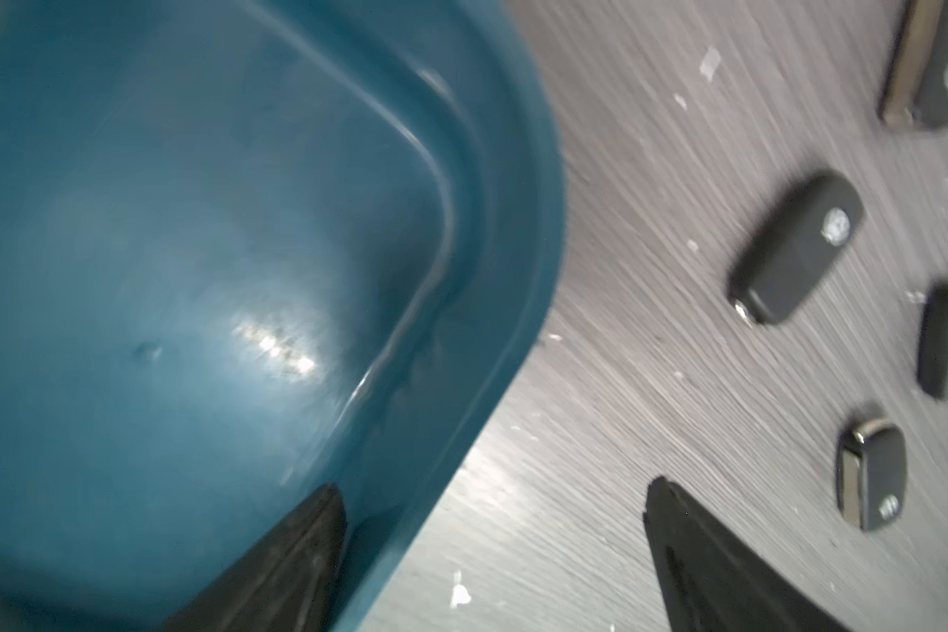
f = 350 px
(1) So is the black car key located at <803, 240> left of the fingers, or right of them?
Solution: That's right.
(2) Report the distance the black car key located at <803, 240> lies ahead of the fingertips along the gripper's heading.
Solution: 0.084 m ahead.
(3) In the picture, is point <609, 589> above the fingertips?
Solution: No.
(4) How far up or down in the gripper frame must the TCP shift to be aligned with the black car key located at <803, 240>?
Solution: Estimate: 0.043 m up.
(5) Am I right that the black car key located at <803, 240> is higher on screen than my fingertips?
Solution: Yes.
